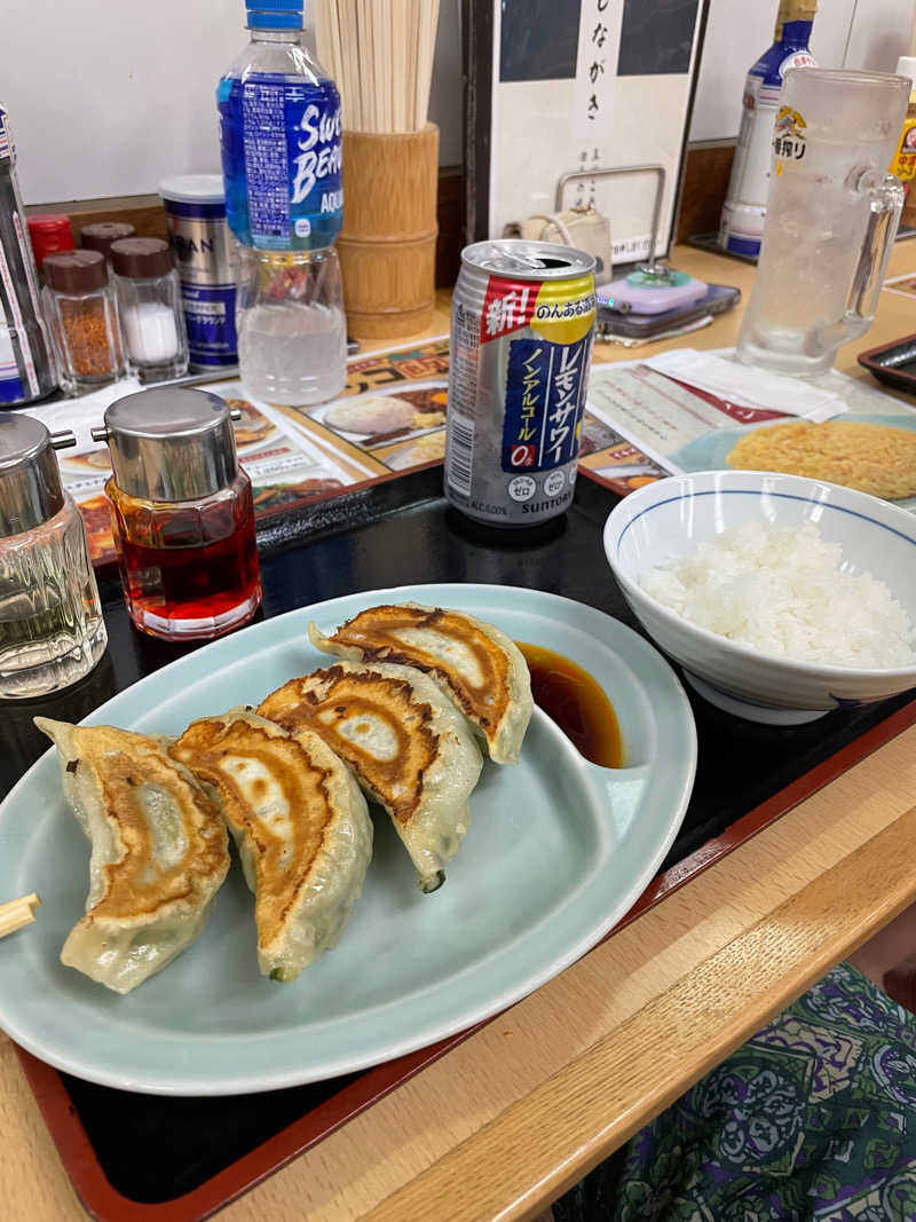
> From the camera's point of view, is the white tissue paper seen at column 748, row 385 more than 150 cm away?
no
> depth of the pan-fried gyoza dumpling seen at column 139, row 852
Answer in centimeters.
~35 cm
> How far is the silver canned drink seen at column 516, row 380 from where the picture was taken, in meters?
~0.50 m
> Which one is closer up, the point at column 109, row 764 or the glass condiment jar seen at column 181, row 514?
the point at column 109, row 764
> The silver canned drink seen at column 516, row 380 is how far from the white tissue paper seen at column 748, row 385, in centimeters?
~28 cm
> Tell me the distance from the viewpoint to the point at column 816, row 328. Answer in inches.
~29 in
